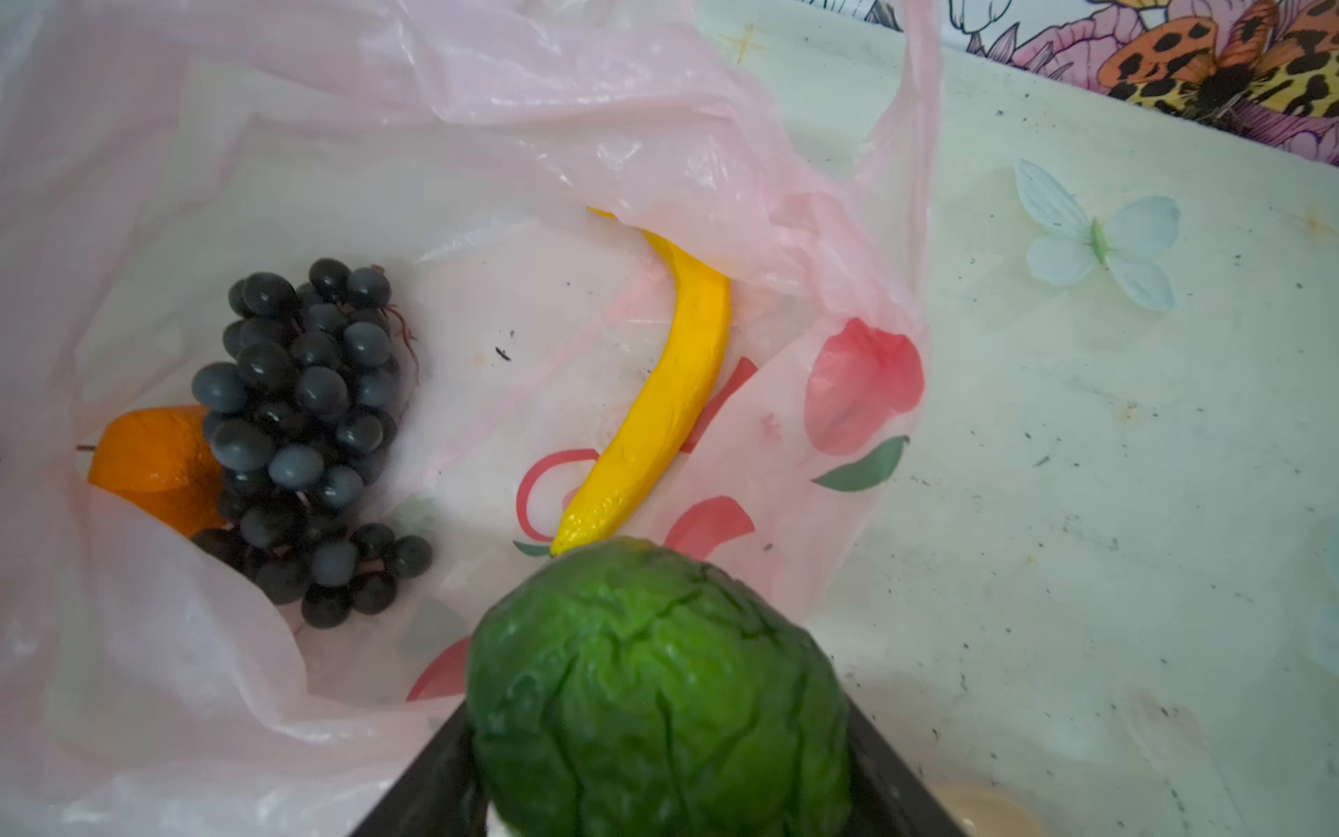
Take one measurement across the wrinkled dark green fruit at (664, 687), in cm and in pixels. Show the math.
Physical span ≈ 5.8 cm
Edges: (468, 687), (841, 687)
Span in the image = 841 - 468 = 373 px
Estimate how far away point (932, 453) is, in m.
0.248
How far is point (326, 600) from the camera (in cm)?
19.9
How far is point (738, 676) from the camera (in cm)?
6.6
